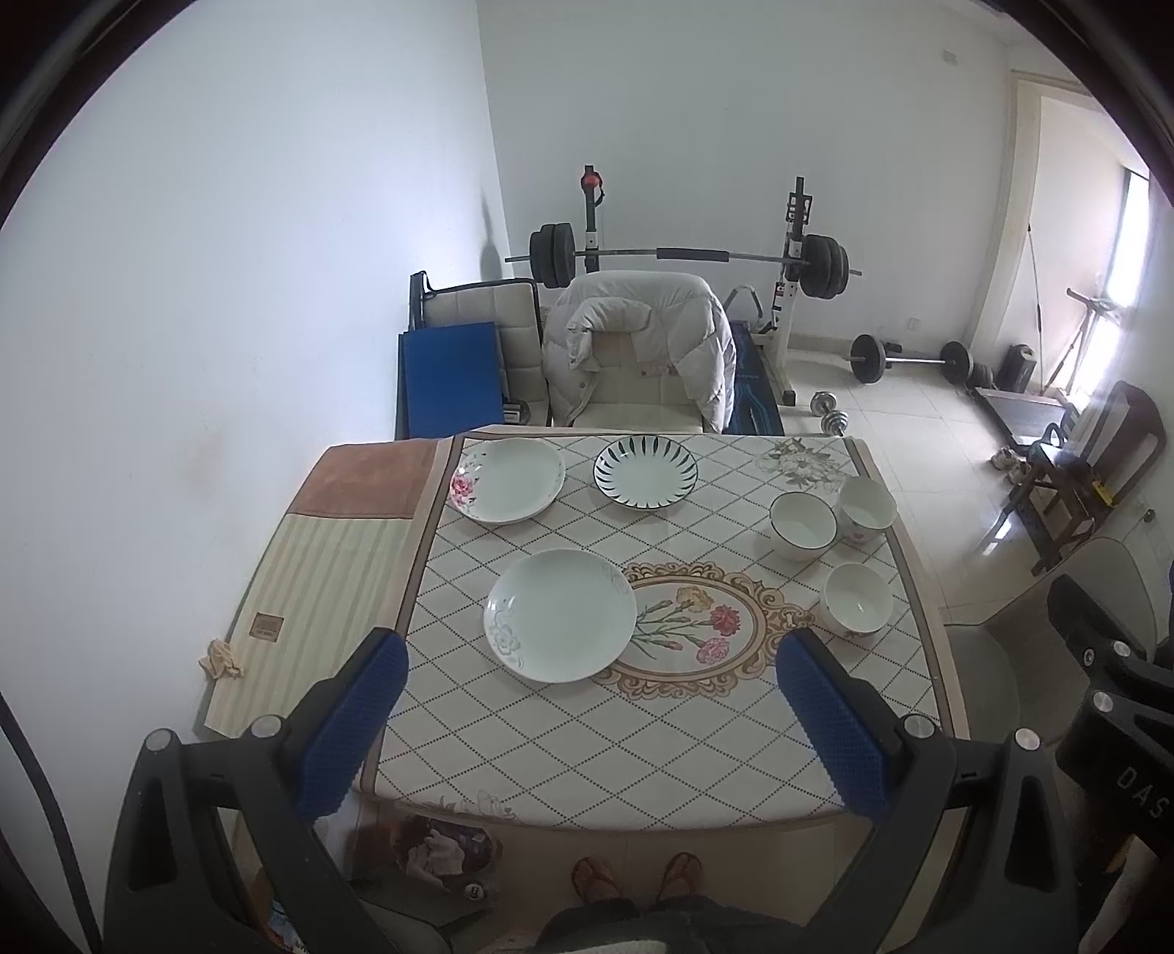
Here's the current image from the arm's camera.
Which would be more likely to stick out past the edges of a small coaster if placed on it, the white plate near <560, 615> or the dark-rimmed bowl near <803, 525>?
the white plate

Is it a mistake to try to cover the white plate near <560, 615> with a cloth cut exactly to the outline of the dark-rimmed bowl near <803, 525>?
yes

